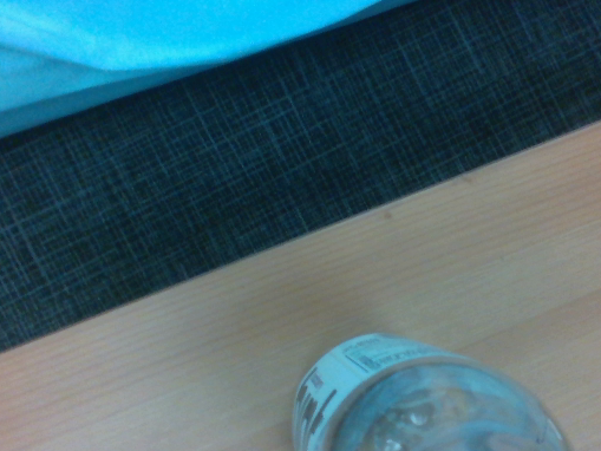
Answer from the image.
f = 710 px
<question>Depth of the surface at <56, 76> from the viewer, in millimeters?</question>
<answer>526</answer>
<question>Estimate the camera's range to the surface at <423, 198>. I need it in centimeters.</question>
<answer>33.4</answer>
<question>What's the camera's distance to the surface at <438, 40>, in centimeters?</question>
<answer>92.1</answer>
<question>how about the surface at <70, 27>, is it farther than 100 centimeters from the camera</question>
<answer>no</answer>
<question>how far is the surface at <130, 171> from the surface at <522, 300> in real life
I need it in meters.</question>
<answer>0.648</answer>
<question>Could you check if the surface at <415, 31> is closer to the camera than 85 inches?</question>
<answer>yes</answer>
